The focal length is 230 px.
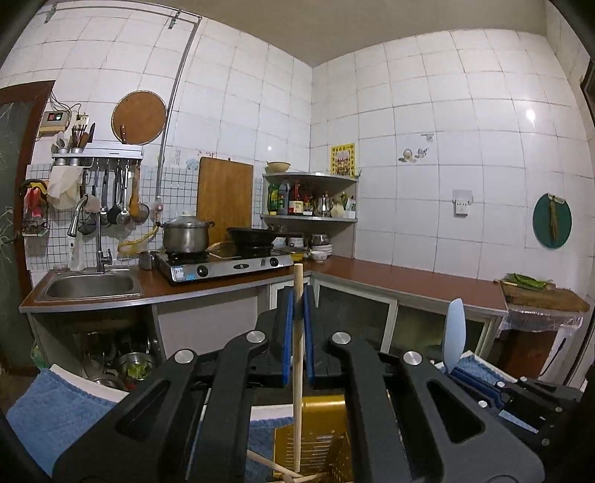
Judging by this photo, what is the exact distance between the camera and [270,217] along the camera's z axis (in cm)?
174.5

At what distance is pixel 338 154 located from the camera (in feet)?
6.159

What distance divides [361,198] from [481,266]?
104.8 centimetres

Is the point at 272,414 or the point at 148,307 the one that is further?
the point at 148,307

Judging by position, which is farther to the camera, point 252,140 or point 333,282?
point 252,140

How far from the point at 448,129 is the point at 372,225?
36.93 inches

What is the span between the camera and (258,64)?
1551 mm

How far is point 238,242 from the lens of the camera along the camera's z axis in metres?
1.296

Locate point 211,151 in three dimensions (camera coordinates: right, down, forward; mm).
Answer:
(-583, -587, 1415)

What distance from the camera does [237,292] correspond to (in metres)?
1.079

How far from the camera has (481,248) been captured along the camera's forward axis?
1.115 metres

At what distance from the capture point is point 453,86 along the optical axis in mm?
1100

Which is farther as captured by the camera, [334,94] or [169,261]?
[334,94]

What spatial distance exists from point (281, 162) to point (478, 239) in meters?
1.514

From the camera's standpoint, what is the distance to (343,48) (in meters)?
1.627

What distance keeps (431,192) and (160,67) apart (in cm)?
203.3

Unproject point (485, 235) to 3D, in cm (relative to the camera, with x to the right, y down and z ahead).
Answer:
(119.0, -0.9, 109.1)
